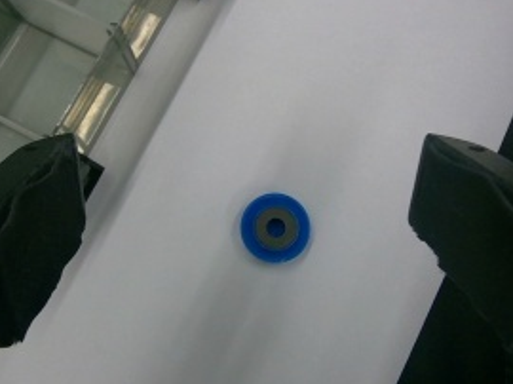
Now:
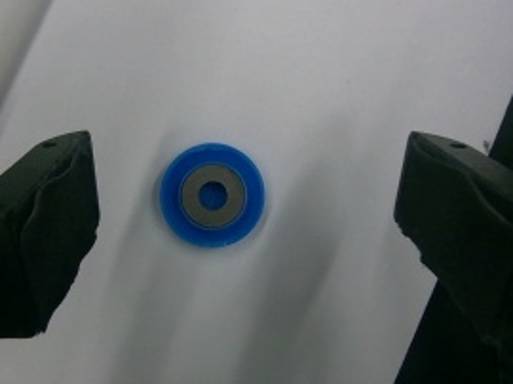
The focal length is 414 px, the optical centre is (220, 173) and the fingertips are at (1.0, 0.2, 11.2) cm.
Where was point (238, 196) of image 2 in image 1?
[292, 227]
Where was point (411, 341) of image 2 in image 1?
[413, 346]
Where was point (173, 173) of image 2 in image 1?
[249, 213]
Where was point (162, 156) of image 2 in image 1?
[241, 201]
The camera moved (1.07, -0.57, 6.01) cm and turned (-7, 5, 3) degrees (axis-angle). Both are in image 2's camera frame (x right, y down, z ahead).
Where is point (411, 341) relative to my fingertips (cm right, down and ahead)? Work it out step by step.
In image 1: (413, 346)
Lens distortion: small
Without the rotation = (413, 346) rotated by (7, -5, -3) degrees = (371, 276)
Parallax in y = 276 - 341 = -65 px
Pixels from centre = 276 - 173 = 103 px
Depth = (focal length * move down - pixels from centre * move ahead) / parallax = (414 * (-0.57) - 103 * 6.01) / (-65) = (-235.98 - 619.03) / (-65) = -855.01 / (-65) = 13.2 cm
Right of the camera = (x - centre x) * depth / focal length = (411 - 220) * 13.2 / 414 = 6.1 cm
Down from the camera = (y - centre y) * depth / focal length = (341 - 173) * 13.2 / 414 = 5.4 cm
Offset = (right, down, depth) - fingertips = (6.1, 5.4, 13.2) - (1.0, 0.2, 11.2) = (5.1, 5.2, 2.0) cm
Is that point where the fingertips would close? no
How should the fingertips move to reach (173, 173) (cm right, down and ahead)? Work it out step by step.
In image 1: (249, 213)
Lens distortion: small
Without the rotation = (249, 213) rotated by (7, -5, -3) degrees = (213, 162)
Parallax in x = 213 - 173 = 40 px
Pixels from centre = 213 - 220 = -7 px
Depth = (focal length * move right - pixels from centre * move ahead) / parallax = (414 * 1.07 - (-7) * 6.01) / 40 = (442.98 - (-42.07)) / 40 = 485.05 / 40 = 12.1 cm
Right of the camera = (x - centre x) * depth / focal length = (173 - 220) * 12.1 / 414 = -1.4 cm
Down from the camera = (y - centre y) * depth / focal length = (173 - 173) * 12.1 / 414 = 0.0 cm
Offset = (right, down, depth) - fingertips = (-1.4, 0.0, 12.1) - (1.0, 0.2, 11.2) = (-2.4, -0.2, 0.9) cm
Is that point where the fingertips would close? maybe
